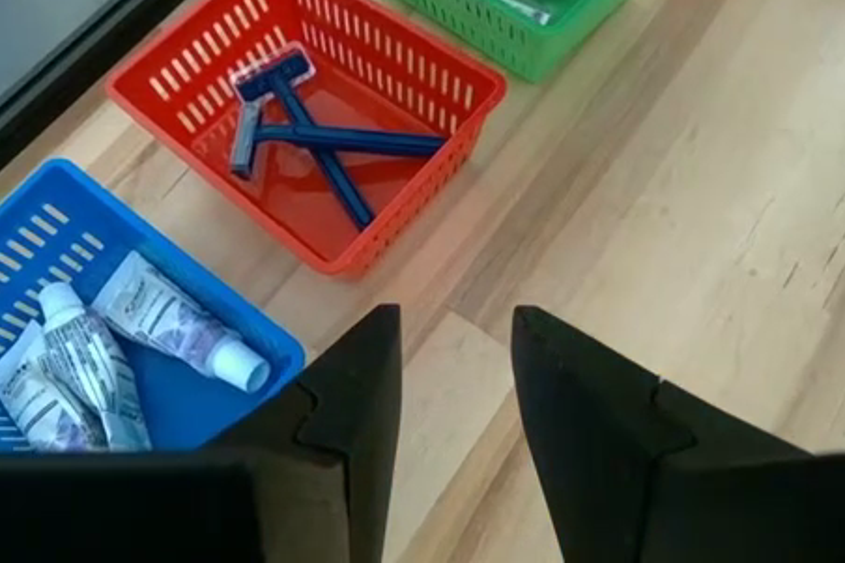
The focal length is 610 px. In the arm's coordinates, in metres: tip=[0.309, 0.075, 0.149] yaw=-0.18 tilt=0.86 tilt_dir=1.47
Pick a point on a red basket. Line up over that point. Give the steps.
Red basket: at (397, 83)
Going straight down, the gripper lands at: (463, 467)
Error right in the image ≈ -0.025 m
Error up in the image ≈ 0.176 m
Image right, in the arm's axes = (cos(yaw), sin(yaw)) = (cos(-0.18), sin(-0.18)) = (0.984, -0.179)
Image up, in the arm's axes = (-sin(yaw), cos(yaw)) = (0.179, 0.984)
Move = error right × image right + error up × image up = -0.025 × (0.984, -0.179) + 0.176 × (0.179, 0.984) = (0.007, 0.178) m
New position = tip + move = (0.309, 0.075) + (0.007, 0.178) = (0.316, 0.253) m
Distance to move = √(0.007² + 0.178²) = 0.178 m
Lined up already (within 0.02 m)? 0.178 ≥ 0.02, so no
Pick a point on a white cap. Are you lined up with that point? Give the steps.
White cap: at (240, 367)
Going straight down, the gripper lands at: (463, 467)
Error right in the image ≈ -0.090 m
Error up in the image ≈ 0.036 m
Image right, in the arm's axes = (cos(yaw), sin(yaw)) = (cos(-0.18), sin(-0.18)) = (0.984, -0.179)
Image up, in the arm's axes = (-sin(yaw), cos(yaw)) = (0.179, 0.984)
Move = error right × image right + error up × image up = -0.090 × (0.984, -0.179) + 0.036 × (0.179, 0.984) = (-0.082, 0.052) m
New position = tip + move = (0.309, 0.075) + (-0.082, 0.052) = (0.227, 0.127) m
Distance to move = √((-0.082)² + 0.052²) = 0.097 m
Lined up (within 0.02 m)? 0.097 ≥ 0.02, so no
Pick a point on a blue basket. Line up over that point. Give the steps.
Blue basket: at (60, 232)
Going straight down, the gripper lands at: (463, 467)
Error right in the image ≈ -0.179 m
Error up in the image ≈ 0.097 m
Image right, in the arm's axes = (cos(yaw), sin(yaw)) = (cos(-0.18), sin(-0.18)) = (0.984, -0.179)
Image up, in the arm's axes = (-sin(yaw), cos(yaw)) = (0.179, 0.984)
Move = error right × image right + error up × image up = -0.179 × (0.984, -0.179) + 0.097 × (0.179, 0.984) = (-0.159, 0.127) m
New position = tip + move = (0.309, 0.075) + (-0.159, 0.127) = (0.150, 0.202) m
Distance to move = √((-0.159)² + 0.127²) = 0.203 m
Lined up already (within 0.02 m)? 0.203 ≥ 0.02, so no
